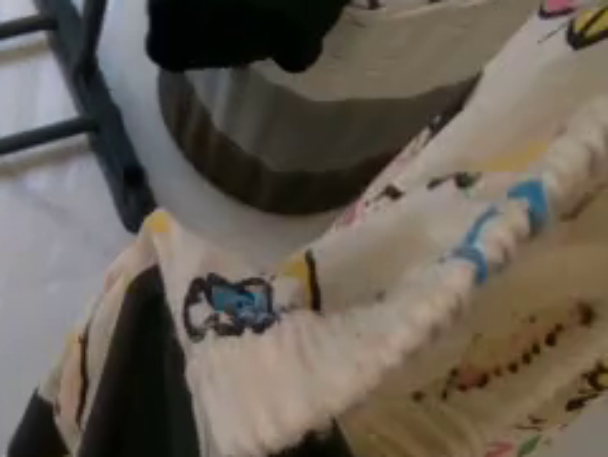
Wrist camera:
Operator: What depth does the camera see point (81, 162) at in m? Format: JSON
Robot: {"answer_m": 0.891}
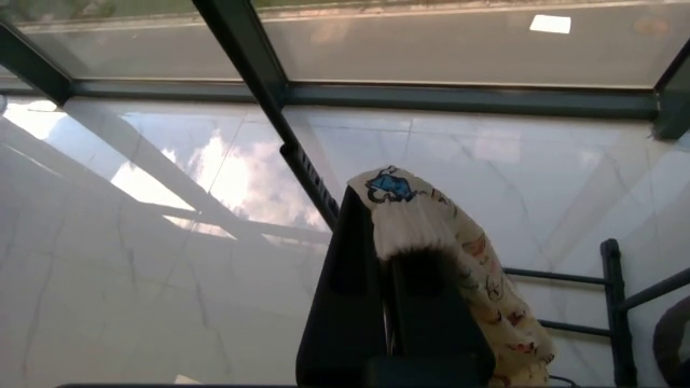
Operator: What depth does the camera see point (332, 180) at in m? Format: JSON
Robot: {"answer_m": 1.306}
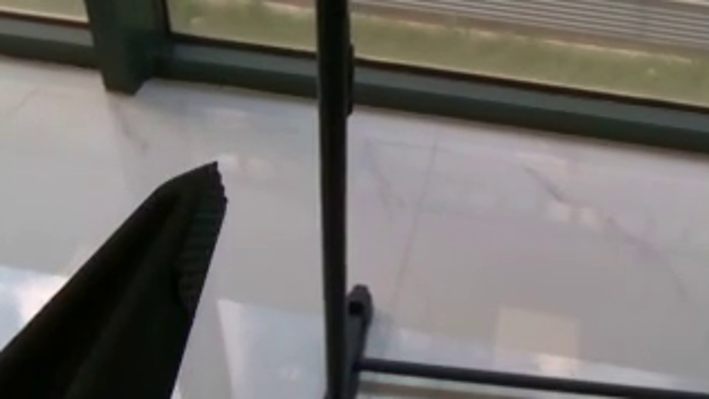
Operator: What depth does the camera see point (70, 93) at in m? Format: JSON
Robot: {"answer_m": 1.355}
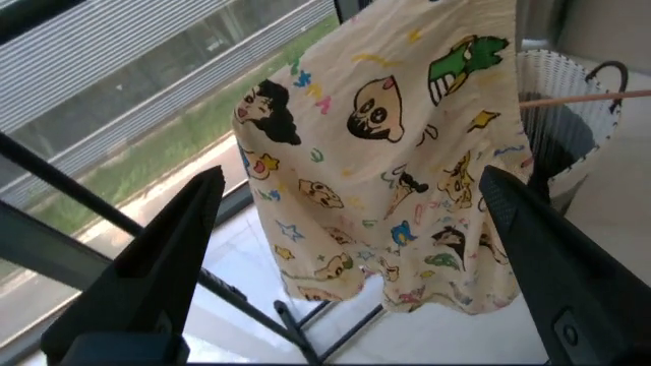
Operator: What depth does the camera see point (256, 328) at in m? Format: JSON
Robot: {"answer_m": 1.156}
